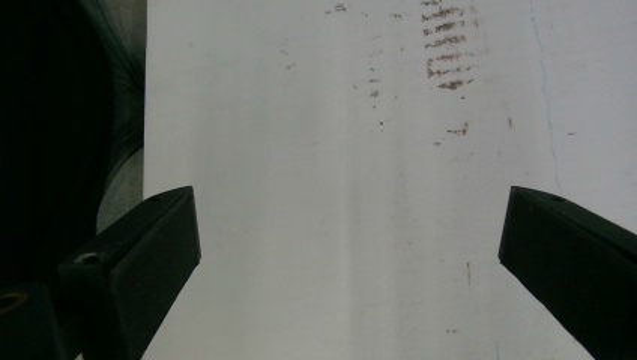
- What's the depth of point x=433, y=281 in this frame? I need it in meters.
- Around 0.220 meters.
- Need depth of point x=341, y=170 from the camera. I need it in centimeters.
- Around 23.7 centimeters.
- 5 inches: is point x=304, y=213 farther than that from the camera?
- Yes.
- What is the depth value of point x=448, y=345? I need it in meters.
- Around 0.214 meters.
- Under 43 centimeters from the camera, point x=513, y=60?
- Yes.
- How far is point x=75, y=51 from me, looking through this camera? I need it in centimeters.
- Around 35.3 centimeters.
